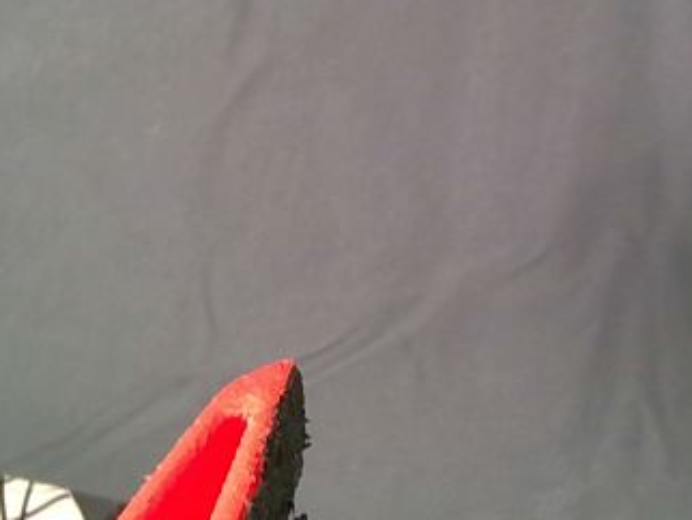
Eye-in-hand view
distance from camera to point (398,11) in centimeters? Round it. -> 26cm
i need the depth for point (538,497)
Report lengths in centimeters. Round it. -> 31cm
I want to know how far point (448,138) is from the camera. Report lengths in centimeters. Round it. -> 27cm
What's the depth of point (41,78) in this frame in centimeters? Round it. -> 30cm
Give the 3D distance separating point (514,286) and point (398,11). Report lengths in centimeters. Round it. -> 10cm
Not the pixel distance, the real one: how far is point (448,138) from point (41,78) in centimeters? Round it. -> 14cm
